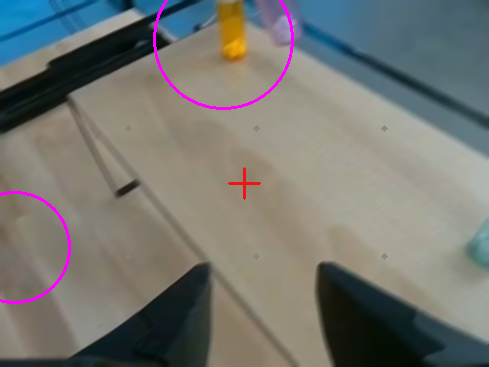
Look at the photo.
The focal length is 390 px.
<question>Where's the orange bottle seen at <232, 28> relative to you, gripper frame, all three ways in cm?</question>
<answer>Left by 1.3 cm, up by 9.1 cm, forward by 28.3 cm</answer>
